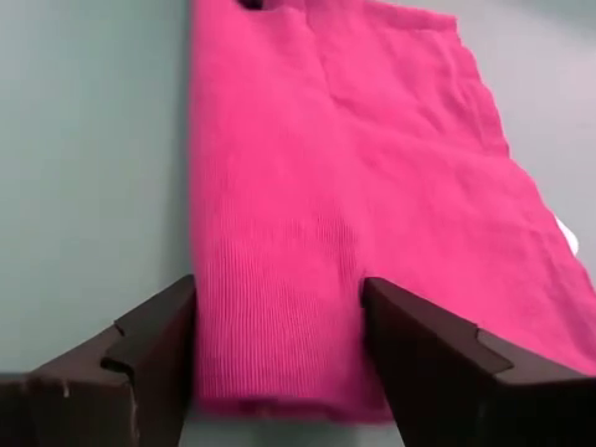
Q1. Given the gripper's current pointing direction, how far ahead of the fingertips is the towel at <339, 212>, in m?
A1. 0.014 meters or so.

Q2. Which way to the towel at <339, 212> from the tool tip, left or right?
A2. Right, that's it.

